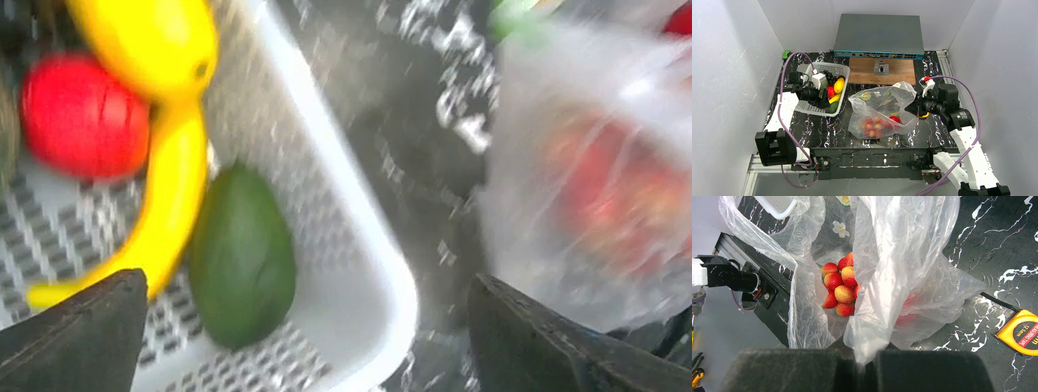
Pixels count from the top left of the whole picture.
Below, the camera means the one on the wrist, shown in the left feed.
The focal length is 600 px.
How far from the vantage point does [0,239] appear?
32.4cm

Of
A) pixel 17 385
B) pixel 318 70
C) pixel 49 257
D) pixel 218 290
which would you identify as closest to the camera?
pixel 17 385

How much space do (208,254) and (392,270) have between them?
0.10 meters

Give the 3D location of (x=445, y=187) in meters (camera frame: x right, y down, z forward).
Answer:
(0.066, -0.006, 0.402)

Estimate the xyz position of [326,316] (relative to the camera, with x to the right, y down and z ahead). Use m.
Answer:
(-0.011, 0.064, 0.312)

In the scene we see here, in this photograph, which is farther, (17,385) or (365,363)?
(365,363)

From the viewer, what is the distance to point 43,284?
320 mm

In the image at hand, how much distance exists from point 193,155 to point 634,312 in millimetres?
261

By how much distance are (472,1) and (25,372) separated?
394mm

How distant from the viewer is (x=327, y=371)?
278mm

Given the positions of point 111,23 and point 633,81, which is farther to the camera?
point 111,23

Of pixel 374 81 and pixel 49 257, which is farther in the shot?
pixel 374 81

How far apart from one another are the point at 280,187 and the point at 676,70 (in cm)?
18.3

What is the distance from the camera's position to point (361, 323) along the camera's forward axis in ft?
0.93

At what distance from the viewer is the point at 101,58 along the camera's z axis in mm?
283

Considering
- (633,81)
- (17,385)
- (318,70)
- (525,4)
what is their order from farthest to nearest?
(318,70) > (525,4) > (633,81) > (17,385)

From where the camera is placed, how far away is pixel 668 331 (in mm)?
443

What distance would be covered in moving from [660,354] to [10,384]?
1.516 ft

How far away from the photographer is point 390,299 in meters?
0.27

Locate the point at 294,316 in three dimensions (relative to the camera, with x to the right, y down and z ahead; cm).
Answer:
(-2.9, 6.8, 33.1)

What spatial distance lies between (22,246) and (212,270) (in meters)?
0.12

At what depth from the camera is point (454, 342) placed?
393 mm

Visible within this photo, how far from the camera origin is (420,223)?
395 millimetres
